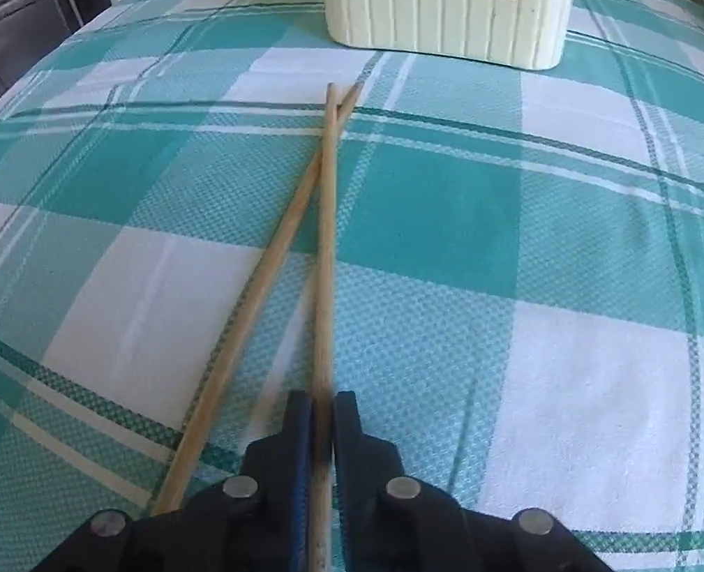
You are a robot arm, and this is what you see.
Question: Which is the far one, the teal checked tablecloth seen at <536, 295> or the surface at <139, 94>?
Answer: the surface at <139, 94>

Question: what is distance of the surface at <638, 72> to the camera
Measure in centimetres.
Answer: 23.6 cm

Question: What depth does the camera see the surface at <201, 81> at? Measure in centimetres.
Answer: 24.7 cm

